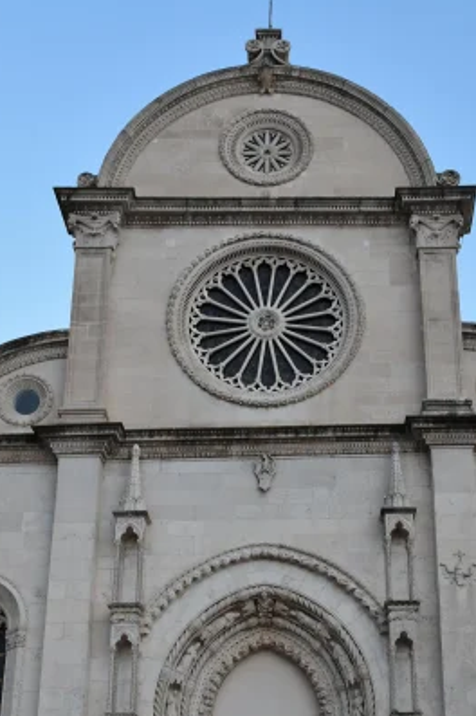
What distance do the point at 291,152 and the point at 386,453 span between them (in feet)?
24.2

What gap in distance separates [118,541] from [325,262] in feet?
23.5

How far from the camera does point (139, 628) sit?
62.1 ft

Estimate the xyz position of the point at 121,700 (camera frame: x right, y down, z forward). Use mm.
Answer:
(-1983, 5803, 18350)

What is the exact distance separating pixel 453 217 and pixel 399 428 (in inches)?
187

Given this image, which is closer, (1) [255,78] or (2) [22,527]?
(2) [22,527]

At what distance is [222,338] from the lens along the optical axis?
22.4 metres

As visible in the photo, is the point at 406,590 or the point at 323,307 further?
the point at 323,307

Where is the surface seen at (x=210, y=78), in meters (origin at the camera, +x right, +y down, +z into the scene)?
(-0.59, -6.03, 24.74)

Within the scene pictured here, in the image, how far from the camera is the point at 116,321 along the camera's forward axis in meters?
22.4

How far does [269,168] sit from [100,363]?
5.83m

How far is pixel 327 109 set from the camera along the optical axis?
80.3 feet

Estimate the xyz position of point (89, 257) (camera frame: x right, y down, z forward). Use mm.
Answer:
(-2992, -2013, 22714)

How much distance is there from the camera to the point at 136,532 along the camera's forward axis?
19713 mm

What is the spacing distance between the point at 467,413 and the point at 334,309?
147 inches

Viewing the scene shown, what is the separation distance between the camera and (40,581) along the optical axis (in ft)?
66.0

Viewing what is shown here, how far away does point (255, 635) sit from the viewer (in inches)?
775

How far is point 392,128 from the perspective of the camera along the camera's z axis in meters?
23.9

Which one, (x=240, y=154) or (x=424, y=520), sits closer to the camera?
(x=424, y=520)

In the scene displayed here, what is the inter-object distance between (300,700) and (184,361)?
6.89 meters

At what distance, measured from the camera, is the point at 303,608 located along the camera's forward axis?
63.5 feet
